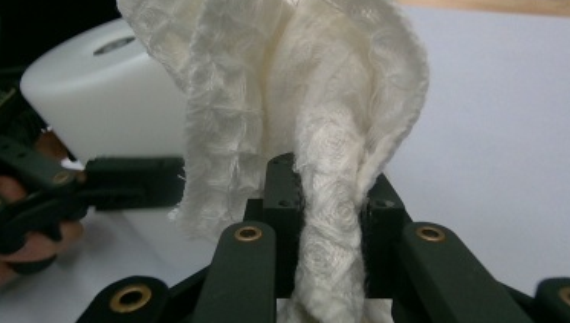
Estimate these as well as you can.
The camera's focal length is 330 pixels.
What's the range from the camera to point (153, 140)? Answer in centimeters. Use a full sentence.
From the viewpoint of this photo, point (153, 140) is 14.6 centimeters away.
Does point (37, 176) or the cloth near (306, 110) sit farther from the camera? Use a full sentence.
Ranking point (37, 176) and the cloth near (306, 110) by depth, the farther comes out as point (37, 176).
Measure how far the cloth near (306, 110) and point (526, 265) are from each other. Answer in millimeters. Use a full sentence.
The distance separating the cloth near (306, 110) and point (526, 265) is roughly 151 millimeters.
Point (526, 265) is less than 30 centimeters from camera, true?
Yes.
